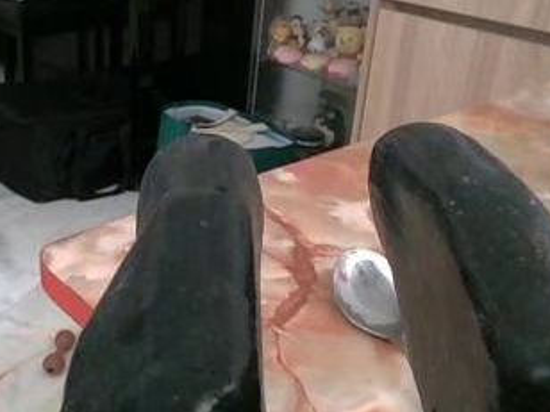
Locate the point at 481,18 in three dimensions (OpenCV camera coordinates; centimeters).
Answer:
(33.5, -30.4, 117.5)

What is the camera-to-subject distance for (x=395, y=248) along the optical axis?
9.8cm

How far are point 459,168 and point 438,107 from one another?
123.6 cm

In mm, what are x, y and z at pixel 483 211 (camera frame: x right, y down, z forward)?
(22, 1, 76)

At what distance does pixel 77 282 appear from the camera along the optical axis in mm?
358

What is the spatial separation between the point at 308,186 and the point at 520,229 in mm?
433

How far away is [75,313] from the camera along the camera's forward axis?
0.353 meters

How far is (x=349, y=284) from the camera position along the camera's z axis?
36.4cm

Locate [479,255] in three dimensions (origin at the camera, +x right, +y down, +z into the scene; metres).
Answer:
(0.020, 0.005, 0.071)

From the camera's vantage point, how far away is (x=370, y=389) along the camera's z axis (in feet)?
1.066

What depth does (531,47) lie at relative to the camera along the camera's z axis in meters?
1.134

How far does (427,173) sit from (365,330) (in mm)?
283

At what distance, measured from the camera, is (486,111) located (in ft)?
2.408

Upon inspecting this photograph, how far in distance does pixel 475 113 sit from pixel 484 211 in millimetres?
677

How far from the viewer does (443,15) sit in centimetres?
122.4

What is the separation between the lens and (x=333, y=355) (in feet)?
1.119

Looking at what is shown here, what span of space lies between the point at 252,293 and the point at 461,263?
2.1 centimetres
